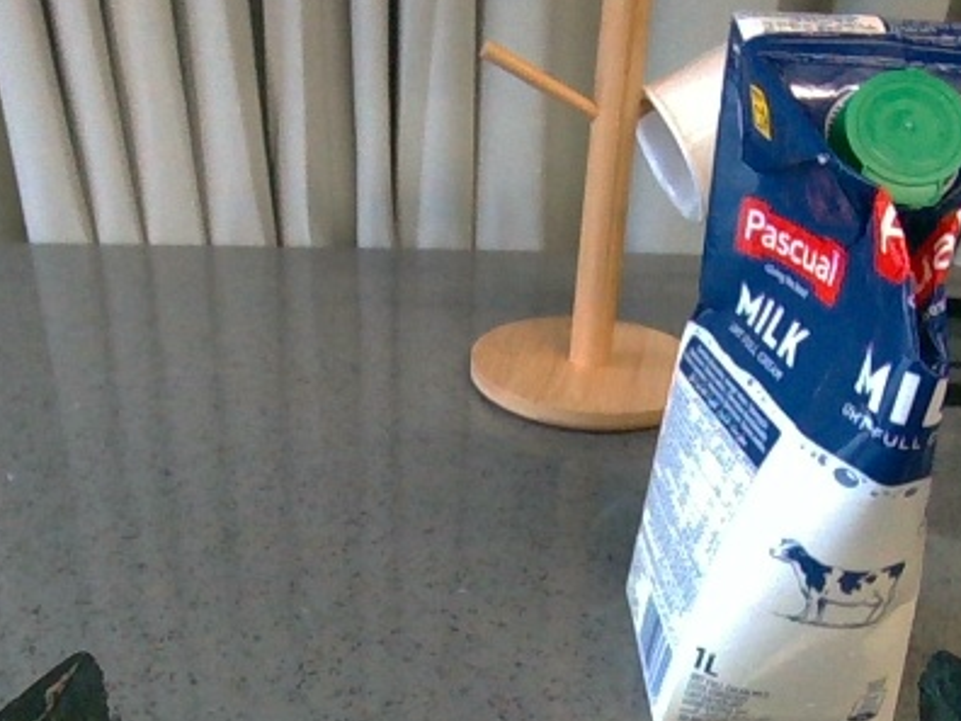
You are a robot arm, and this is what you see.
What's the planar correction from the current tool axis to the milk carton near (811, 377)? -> right: 3.6 in / down: 1.3 in
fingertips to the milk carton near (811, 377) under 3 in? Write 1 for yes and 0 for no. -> 0
